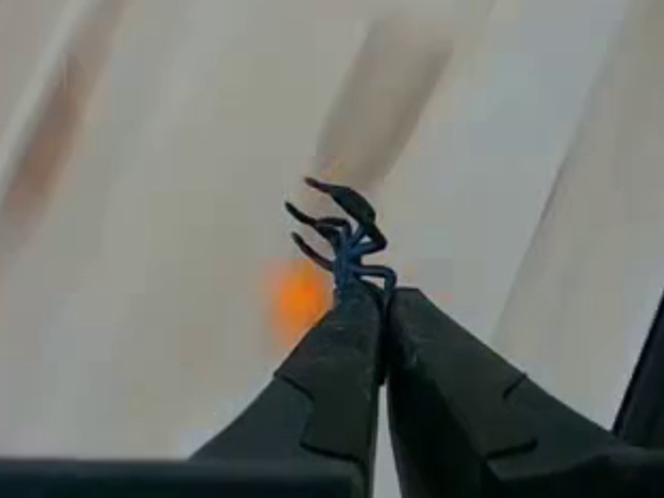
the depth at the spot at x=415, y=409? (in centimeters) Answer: ~8.3 centimeters
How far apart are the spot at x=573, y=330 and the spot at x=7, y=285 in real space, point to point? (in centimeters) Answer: ~19.4 centimeters
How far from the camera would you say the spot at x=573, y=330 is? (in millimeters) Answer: ~244 millimeters
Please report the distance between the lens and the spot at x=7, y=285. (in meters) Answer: ~0.230 meters
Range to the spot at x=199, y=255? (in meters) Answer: ~0.235 meters
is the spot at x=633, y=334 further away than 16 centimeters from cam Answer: yes
